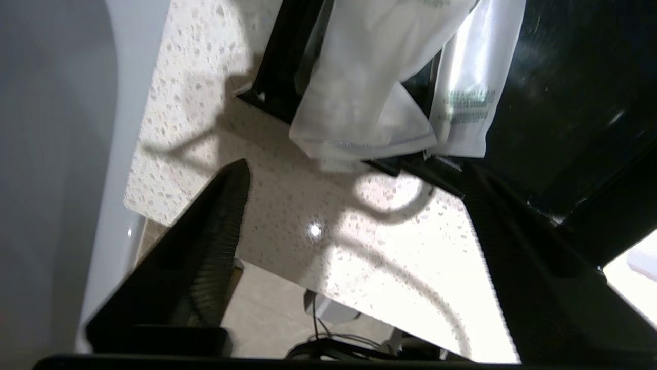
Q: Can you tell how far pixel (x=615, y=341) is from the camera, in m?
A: Maybe 0.063 metres.
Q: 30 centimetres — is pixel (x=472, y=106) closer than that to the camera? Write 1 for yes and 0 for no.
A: 1
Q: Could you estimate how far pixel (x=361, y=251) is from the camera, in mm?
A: The depth is 236 millimetres.
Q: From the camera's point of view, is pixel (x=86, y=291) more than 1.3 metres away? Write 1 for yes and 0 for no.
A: 0
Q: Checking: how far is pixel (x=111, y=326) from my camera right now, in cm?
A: Around 6.6 centimetres.
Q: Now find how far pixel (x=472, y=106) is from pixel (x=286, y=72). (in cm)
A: Looks like 9.3 centimetres.
